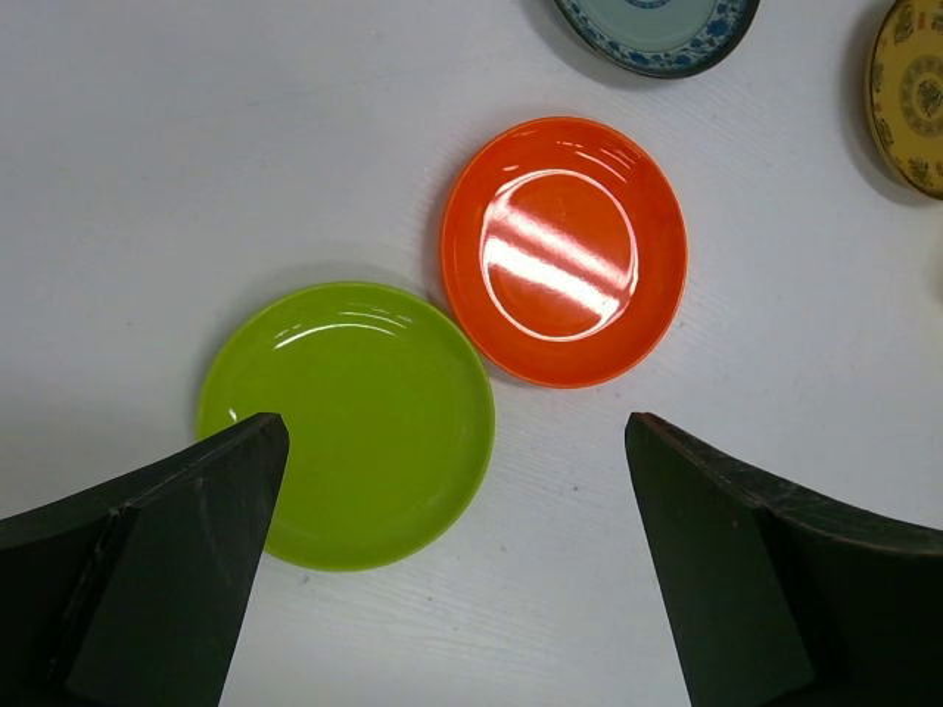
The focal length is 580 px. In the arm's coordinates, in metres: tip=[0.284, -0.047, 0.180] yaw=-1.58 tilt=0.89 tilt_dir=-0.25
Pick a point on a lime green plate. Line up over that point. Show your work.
Lime green plate: pixel (377, 386)
Spot straight below the gripper: (379, 382)
Offset right in the image ≈ -0.001 m
Offset up in the image ≈ -0.002 m
Image right, in the arm's axes = (cos(yaw), sin(yaw)) = (cos(-1.58), sin(-1.58)) = (-0.009, -1.000)
Image up, in the arm's axes = (-sin(yaw), cos(yaw)) = (1.000, -0.009)
Move = offset right × image right + offset up × image up = -0.001 × (-0.009, -1.000) + (-0.002) × (1.000, -0.009) = (-0.002, 0.001) m
Goal = tip + move = (0.284, -0.047) + (-0.002, 0.001) = (0.282, -0.046) m
Distance to move = √((-0.002)² + 0.001²) = 0.002 m
Lined up to begin with (within 0.02 m)? 0.002 < 0.02, so yes
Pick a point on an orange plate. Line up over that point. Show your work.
Orange plate: pixel (565, 254)
Spot straight below the gripper: (379, 382)
Offset right in the image ≈ 0.108 m
Offset up in the image ≈ 0.072 m
Image right, in the arm's axes = (cos(yaw), sin(yaw)) = (cos(-1.58), sin(-1.58)) = (-0.009, -1.000)
Image up, in the arm's axes = (-sin(yaw), cos(yaw)) = (1.000, -0.009)
Move = offset right × image right + offset up × image up = 0.108 × (-0.009, -1.000) + 0.072 × (1.000, -0.009) = (0.071, -0.109) m
Goal = tip + move = (0.284, -0.047) + (0.071, -0.109) = (0.355, -0.156) m
Distance to move = √(0.071² + (-0.109)²) = 0.130 m
Lined up to begin with (within 0.02 m)? 0.130 ≥ 0.02, so no
